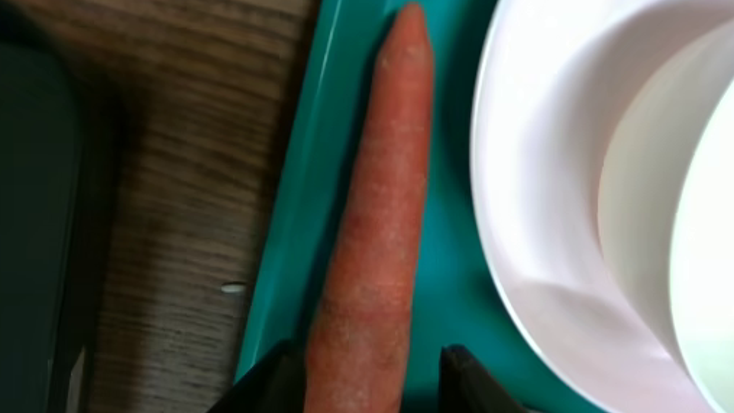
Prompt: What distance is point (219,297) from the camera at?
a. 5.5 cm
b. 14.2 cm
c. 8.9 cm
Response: b.

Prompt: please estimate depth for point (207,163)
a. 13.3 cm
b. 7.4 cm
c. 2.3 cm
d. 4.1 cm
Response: a.

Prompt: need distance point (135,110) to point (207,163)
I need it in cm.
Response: 2.3 cm

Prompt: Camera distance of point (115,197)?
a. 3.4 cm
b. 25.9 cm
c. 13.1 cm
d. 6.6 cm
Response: c.

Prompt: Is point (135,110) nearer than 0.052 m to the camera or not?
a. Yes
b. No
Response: b.

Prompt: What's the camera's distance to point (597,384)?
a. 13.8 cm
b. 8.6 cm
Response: a.

